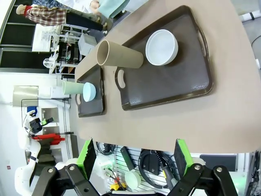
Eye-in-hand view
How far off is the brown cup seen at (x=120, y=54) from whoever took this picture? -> It's 47.2cm away.
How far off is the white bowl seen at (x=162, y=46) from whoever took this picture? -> It's 47.0cm away.
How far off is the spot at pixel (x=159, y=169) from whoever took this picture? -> It's 67.8cm away.
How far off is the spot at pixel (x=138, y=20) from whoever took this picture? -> It's 57.2cm away.
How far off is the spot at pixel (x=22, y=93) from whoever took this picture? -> It's 318.5cm away.
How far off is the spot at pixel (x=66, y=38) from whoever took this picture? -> It's 275.7cm away.
